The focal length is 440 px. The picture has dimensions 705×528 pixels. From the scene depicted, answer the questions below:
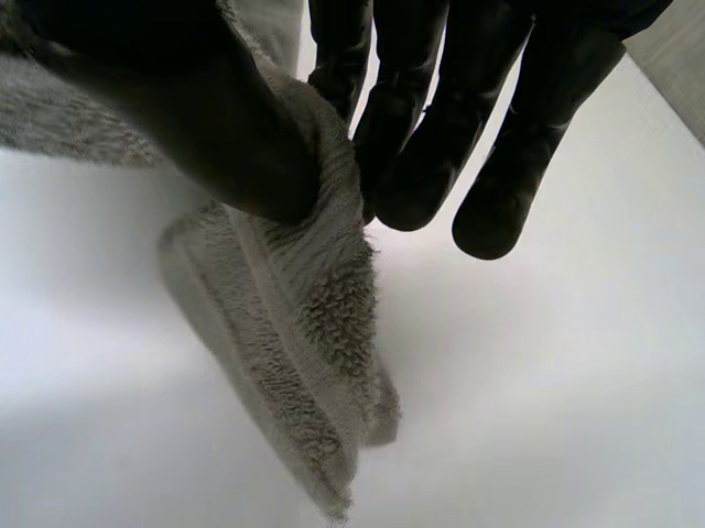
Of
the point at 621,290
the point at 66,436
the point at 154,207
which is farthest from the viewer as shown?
the point at 621,290

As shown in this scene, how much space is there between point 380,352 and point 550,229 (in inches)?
8.73

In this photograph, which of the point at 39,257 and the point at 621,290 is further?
the point at 621,290

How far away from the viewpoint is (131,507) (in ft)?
0.708

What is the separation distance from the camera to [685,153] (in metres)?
0.564

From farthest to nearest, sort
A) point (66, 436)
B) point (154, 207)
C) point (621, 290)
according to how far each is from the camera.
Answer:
point (621, 290) > point (154, 207) > point (66, 436)

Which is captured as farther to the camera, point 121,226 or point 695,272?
point 695,272

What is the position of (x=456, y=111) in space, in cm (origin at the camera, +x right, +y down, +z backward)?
(3.0, -4.1, -12.1)

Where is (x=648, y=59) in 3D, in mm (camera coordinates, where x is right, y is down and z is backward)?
(430, -288, -616)

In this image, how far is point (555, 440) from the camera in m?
0.301

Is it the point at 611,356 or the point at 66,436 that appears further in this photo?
the point at 611,356

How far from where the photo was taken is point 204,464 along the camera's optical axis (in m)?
0.232

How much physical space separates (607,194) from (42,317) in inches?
20.24

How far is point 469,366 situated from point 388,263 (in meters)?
0.094

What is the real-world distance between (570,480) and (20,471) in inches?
12.78

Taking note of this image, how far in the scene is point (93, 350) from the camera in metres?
0.242

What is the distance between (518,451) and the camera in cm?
28.8

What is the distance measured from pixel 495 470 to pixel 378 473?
8.1 centimetres

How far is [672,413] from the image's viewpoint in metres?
0.348

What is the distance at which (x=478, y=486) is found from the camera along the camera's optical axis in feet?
0.886

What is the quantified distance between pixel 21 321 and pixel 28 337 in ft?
0.033

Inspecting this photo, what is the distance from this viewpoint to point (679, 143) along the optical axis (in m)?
0.571

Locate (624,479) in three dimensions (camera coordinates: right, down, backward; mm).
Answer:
(197, 156, -307)
